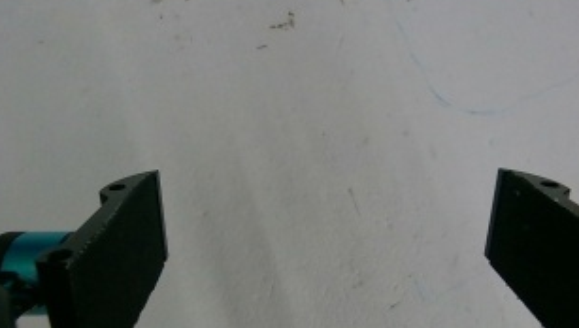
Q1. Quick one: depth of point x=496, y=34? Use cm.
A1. 23.4 centimetres

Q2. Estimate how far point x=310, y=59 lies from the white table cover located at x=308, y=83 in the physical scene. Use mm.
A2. 13 millimetres

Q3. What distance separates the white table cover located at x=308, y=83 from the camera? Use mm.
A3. 209 millimetres

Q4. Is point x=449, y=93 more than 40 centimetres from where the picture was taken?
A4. No

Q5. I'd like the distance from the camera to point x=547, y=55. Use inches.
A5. 9.4 inches

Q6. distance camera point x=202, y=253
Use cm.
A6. 18.6 centimetres

